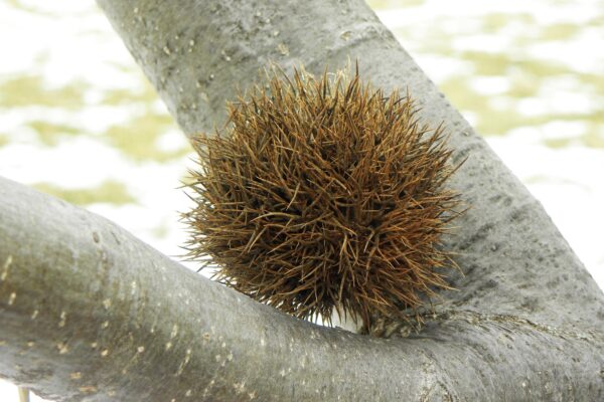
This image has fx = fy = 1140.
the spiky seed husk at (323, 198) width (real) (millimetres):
60
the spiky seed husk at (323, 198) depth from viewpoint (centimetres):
25.9
